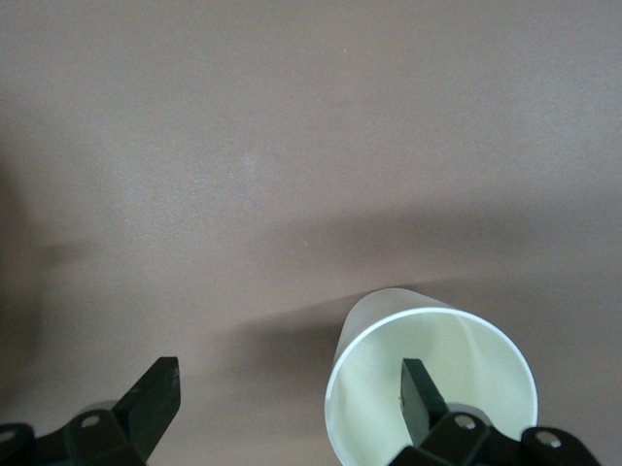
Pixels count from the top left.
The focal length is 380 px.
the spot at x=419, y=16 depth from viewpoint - 20.6 centimetres
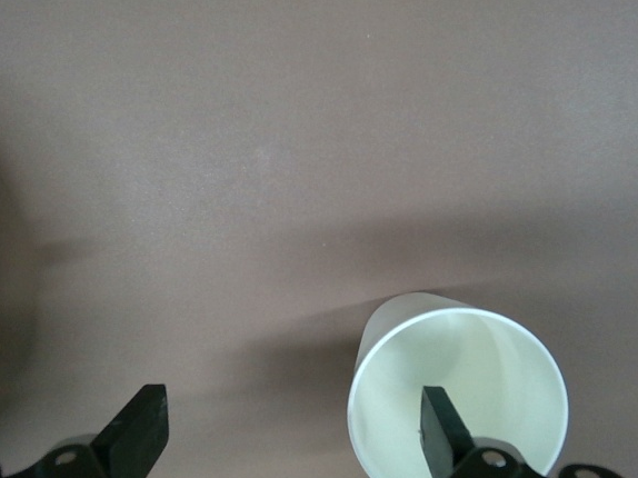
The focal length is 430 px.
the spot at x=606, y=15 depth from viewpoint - 21.8 centimetres
